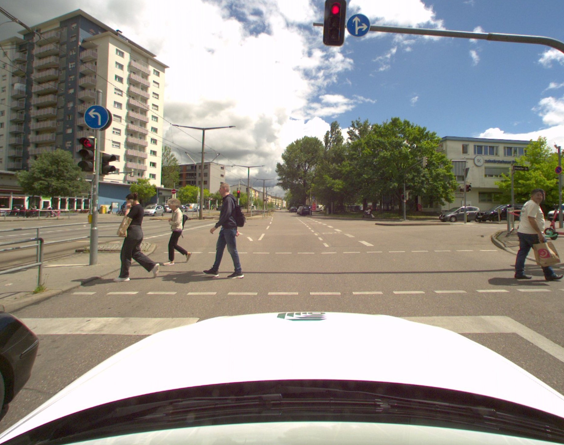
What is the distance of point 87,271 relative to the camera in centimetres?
681

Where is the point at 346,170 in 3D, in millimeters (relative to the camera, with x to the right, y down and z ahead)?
(9695, -7488, 42523)

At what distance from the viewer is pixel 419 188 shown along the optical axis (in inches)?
1252

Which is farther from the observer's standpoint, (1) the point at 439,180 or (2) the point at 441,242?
(1) the point at 439,180

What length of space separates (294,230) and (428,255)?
31.3 feet

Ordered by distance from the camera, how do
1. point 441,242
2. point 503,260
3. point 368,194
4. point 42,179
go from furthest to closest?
point 42,179
point 368,194
point 441,242
point 503,260

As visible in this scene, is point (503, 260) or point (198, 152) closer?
point (503, 260)

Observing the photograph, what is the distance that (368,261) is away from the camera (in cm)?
750

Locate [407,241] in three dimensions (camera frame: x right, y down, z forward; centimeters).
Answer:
(484, 72, 1108)

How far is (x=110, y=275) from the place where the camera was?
663 cm

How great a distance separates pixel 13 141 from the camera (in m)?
68.4

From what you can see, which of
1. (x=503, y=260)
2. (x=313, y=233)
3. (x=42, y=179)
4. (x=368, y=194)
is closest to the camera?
(x=503, y=260)

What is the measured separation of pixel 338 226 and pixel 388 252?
1077 centimetres

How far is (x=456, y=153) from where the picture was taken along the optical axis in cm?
3781

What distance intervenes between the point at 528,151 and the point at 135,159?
2858 inches

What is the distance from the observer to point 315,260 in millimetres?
7987

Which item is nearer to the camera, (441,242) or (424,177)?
(441,242)

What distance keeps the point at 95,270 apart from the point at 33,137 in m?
79.5

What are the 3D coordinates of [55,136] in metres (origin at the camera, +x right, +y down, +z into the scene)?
(-47.79, -18.28, 64.47)

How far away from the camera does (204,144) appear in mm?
31395

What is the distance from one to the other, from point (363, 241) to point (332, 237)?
195 cm

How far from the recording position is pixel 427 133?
104 ft

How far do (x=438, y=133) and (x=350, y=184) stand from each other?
13.1 metres
